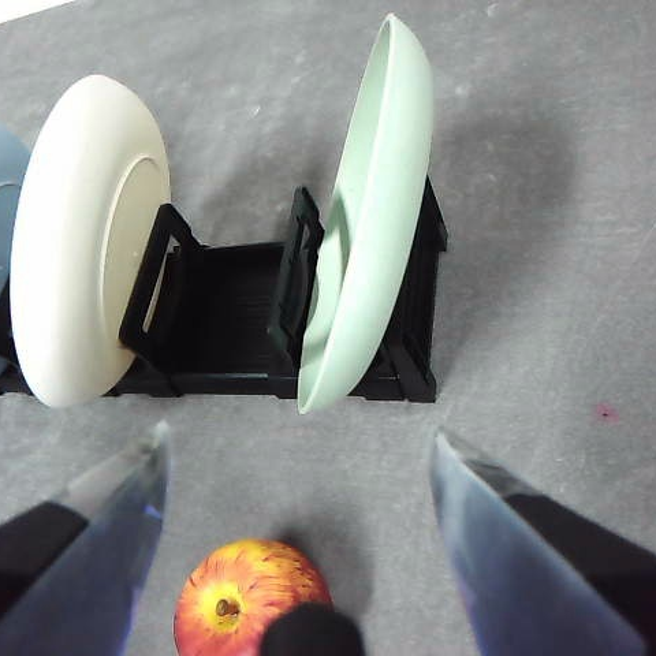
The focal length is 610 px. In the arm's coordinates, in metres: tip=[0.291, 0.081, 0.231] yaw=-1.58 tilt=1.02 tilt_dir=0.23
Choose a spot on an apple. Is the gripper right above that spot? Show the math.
Apple: pixel (250, 599)
Going straight down, the gripper lands at: (452, 618)
Error right in the image: about -0.081 m
Error up in the image: about 0.002 m
Image right, in the arm's axes = (cos(yaw), sin(yaw)) = (cos(-1.58), sin(-1.58)) = (-0.009, -1.000)
Image up, in the arm's axes = (-sin(yaw), cos(yaw)) = (1.000, -0.009)
Move = error right * image right + error up * image up = -0.081 * (-0.009, -1.000) + 0.002 * (1.000, -0.009) = (0.003, 0.081) m
New position = tip + move = (0.291, 0.081) + (0.003, 0.081) = (0.294, 0.162) m
Distance to move = sqrt(0.003^2 + 0.081^2) = 0.081 m
Lined up (within 0.02 m)? 0.081 >= 0.02, so no
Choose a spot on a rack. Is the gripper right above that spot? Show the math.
Rack: pixel (222, 315)
Going straight down, the gripper lands at: (452, 618)
Error right in the image: about -0.137 m
Error up in the image: about 0.206 m
Image right, in the arm's axes = (cos(yaw), sin(yaw)) = (cos(-1.58), sin(-1.58)) = (-0.009, -1.000)
Image up, in the arm's axes = (-sin(yaw), cos(yaw)) = (1.000, -0.009)
Move = error right * image right + error up * image up = -0.137 * (-0.009, -1.000) + 0.206 * (1.000, -0.009) = (0.207, 0.135) m
New position = tip + move = (0.291, 0.081) + (0.207, 0.135) = (0.498, 0.216) m
Distance to move = sqrt(0.207^2 + 0.135^2) = 0.247 m
Lined up (within 0.02 m)? 0.247 >= 0.02, so no
